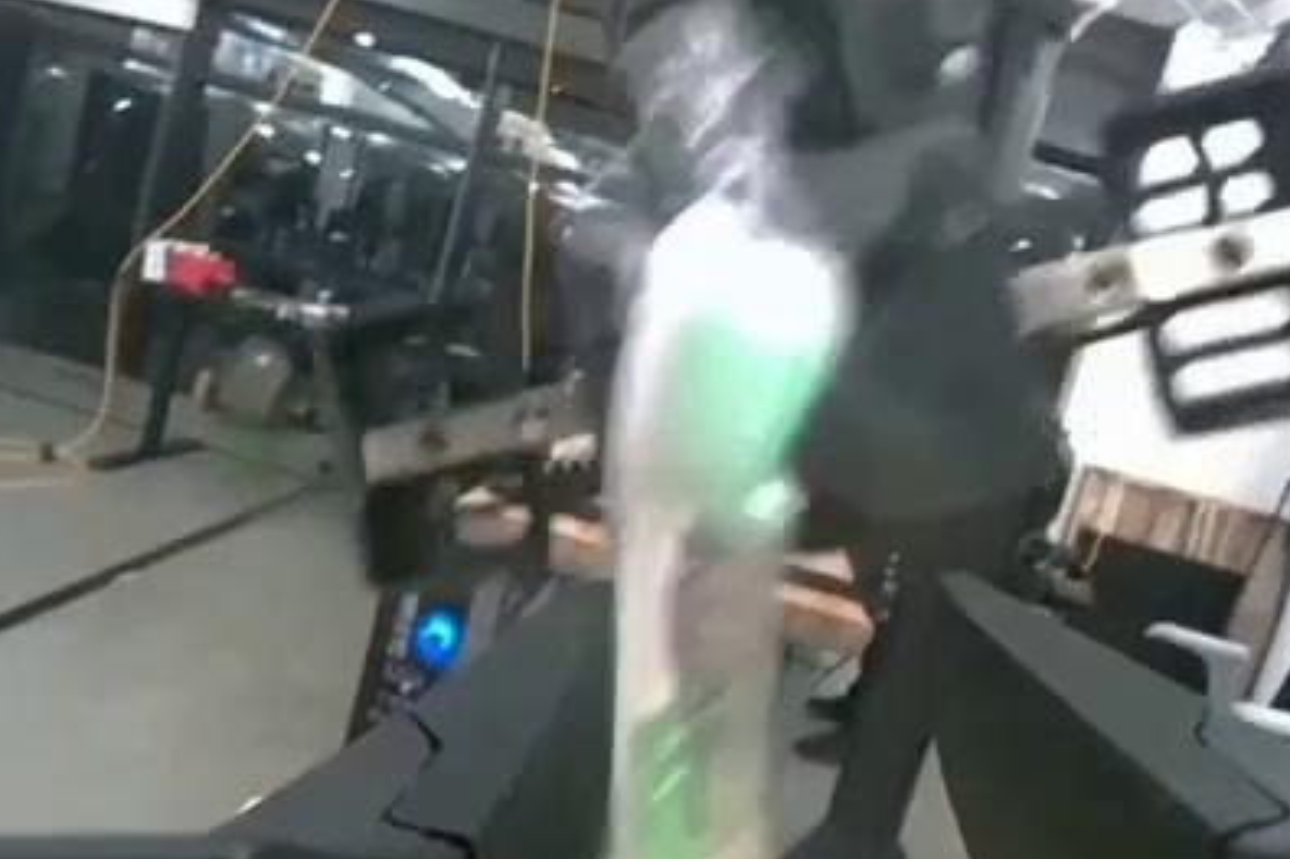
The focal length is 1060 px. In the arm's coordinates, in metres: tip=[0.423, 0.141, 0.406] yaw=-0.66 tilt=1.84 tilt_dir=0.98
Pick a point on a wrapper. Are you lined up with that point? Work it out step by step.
Wrapper: at (697, 491)
Where the gripper would land, going straight down: (783, 618)
Error right in the image ~ -0.012 m
Error up in the image ~ -0.006 m (measured parallel to the ground, though from here the point appears above the landing spot)
Image right, in the arm's axes = (cos(yaw), sin(yaw)) = (cos(-0.66), sin(-0.66)) = (0.790, -0.613)
Image up, in the arm's axes = (-sin(yaw), cos(yaw)) = (0.613, 0.790)
Move = error right * image right + error up * image up = -0.012 * (0.790, -0.613) + (-0.006) * (0.613, 0.790) = (-0.013, 0.003) m
Target = tip + move = (0.423, 0.141) + (-0.013, 0.003) = (0.410, 0.144) m
Length of the move = sqrt((-0.013)**2 + 0.003**2) = 0.013 m
Lined up (within 0.02 m)? 0.013 < 0.02, so yes
